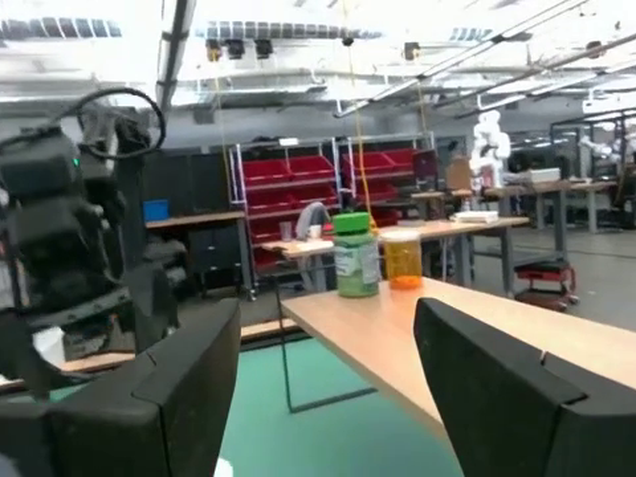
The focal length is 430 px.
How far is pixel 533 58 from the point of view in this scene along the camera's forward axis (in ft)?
17.52

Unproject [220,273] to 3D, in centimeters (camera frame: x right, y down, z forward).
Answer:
(-97.3, 34.8, 417.7)

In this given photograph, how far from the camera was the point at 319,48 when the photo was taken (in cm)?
488.3

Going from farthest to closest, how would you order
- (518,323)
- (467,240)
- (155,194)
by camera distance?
(155,194) > (467,240) > (518,323)

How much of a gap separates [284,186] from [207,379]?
444.8 cm

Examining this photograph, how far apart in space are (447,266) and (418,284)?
3.22 metres

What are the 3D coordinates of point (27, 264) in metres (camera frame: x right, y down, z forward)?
(-0.215, 0.019, 0.298)

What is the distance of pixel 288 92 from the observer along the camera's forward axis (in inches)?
192.30

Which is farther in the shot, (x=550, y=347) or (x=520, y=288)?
(x=520, y=288)

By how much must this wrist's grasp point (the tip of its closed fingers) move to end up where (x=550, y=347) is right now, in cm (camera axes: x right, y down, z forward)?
(16.2, 5.9, 20.6)

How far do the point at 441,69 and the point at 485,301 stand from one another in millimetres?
5426

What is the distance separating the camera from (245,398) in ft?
1.91

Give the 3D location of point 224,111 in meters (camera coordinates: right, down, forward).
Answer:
(-1.066, -1.430, 4.773)

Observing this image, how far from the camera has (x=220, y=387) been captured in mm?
84

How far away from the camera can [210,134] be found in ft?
15.53

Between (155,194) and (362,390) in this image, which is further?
(155,194)

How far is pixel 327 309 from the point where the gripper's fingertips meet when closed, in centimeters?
35.9

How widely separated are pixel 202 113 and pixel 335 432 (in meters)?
4.71

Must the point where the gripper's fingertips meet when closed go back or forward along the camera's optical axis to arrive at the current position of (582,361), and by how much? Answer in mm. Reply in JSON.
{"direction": "forward", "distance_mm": 180}

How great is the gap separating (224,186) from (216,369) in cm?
444.6

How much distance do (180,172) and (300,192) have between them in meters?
1.24

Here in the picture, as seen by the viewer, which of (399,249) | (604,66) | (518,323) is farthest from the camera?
(604,66)

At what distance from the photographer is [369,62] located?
16.821 ft

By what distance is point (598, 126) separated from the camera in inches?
213.20

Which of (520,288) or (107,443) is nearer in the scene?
(107,443)

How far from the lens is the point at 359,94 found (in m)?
5.16

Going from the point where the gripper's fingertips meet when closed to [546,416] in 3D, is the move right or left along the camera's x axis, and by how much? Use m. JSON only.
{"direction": "right", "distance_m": 0.030}
